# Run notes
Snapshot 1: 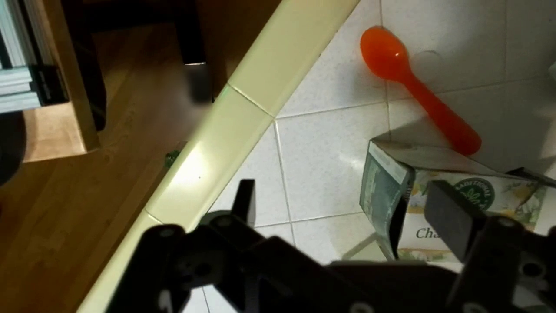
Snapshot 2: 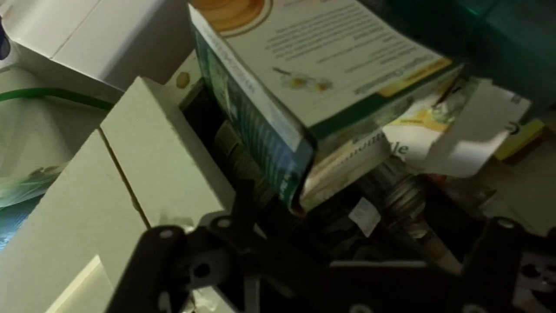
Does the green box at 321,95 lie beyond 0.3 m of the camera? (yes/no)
no
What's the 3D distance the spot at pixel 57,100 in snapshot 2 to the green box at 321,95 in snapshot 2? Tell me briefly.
0.494 m
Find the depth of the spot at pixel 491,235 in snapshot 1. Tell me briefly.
Around 0.102 m.
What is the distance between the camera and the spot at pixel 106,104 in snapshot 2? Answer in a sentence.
The depth is 0.536 m.
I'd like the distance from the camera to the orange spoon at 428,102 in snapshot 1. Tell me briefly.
About 0.296 m.
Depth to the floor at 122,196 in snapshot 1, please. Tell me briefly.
Looks like 1.320 m.
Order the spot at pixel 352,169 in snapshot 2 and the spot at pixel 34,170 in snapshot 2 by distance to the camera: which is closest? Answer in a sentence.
That's the spot at pixel 352,169 in snapshot 2.
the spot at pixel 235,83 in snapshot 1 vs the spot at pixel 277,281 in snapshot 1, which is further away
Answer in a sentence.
The spot at pixel 235,83 in snapshot 1 is deeper.
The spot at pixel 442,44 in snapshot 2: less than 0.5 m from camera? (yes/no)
yes
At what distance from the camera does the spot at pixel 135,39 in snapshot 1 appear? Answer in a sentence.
Its depth is about 1.160 m.
